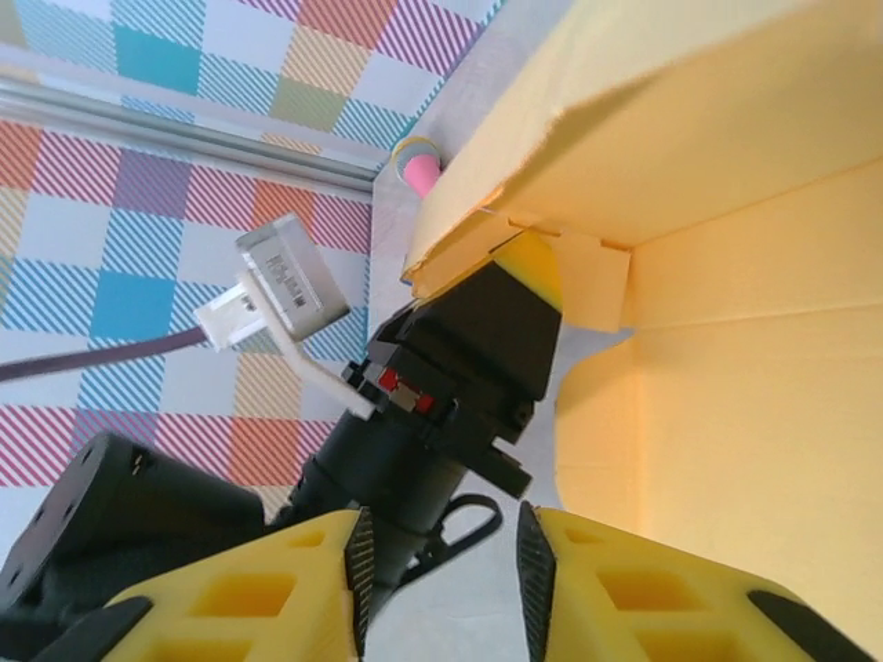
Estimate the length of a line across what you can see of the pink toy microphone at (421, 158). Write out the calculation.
True span: about 4.9 cm
Opposite edges: (401, 179), (434, 147)
Span in the image = sqrt((434 - 401)^2 + (179 - 147)^2) = 46 px
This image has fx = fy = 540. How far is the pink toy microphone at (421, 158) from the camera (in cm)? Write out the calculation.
Depth = focal length * true span / span in the image = 540 * 4.9 / 46 = 57.5 cm
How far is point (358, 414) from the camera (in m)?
0.200
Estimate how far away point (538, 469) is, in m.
0.376
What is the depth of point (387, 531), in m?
0.198
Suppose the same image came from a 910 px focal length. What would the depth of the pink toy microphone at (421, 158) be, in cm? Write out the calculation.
Depth = focal length * true span / span in the image = 910 * 4.9 / 46 = 96.9 cm
